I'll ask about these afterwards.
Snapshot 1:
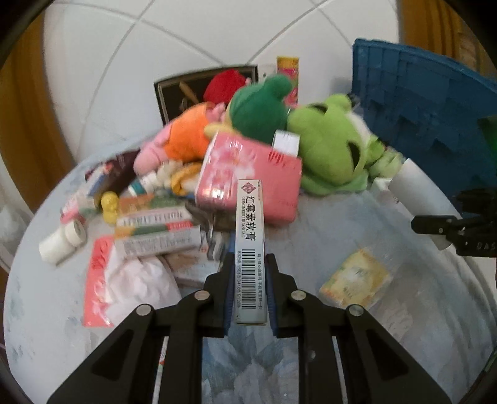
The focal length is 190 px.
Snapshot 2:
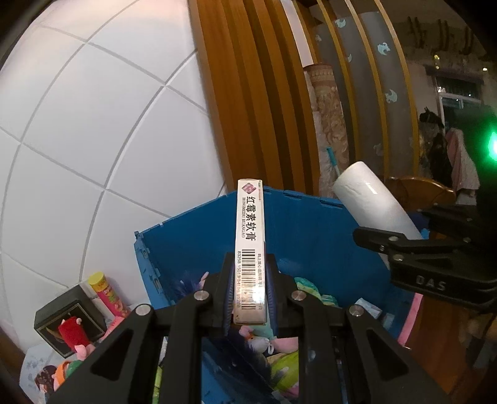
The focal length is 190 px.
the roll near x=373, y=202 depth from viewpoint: 0.135 m
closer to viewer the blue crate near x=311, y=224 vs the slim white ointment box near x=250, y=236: The slim white ointment box
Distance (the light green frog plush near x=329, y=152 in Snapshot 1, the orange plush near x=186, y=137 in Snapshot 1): 0.220 m
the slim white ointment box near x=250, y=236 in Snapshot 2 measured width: 0.019 m
